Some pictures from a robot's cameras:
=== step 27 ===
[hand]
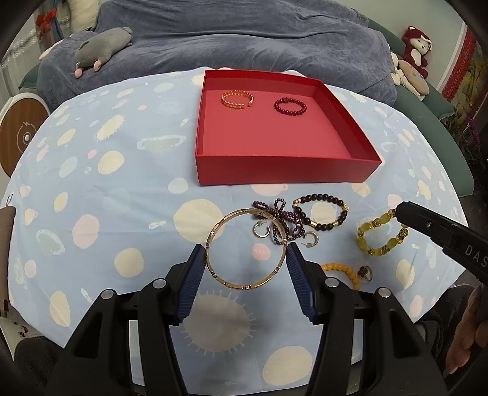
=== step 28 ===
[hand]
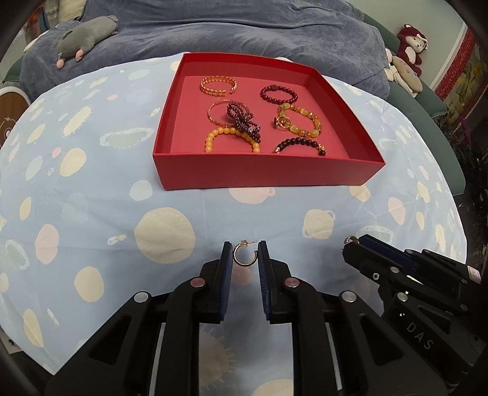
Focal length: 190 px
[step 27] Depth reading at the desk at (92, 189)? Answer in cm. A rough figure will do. ~19 cm.
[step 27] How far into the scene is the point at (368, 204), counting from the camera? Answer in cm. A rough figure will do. ~23 cm.
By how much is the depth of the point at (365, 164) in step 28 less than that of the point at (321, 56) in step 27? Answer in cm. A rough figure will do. 58 cm.
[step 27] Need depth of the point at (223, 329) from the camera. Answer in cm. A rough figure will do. ~14 cm.
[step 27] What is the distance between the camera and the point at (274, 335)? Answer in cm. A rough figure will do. ~14 cm.
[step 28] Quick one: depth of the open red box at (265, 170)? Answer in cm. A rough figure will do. ~16 cm.
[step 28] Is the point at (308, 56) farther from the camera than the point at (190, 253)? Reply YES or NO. YES.
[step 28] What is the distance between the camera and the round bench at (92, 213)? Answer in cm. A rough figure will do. ~14 cm.
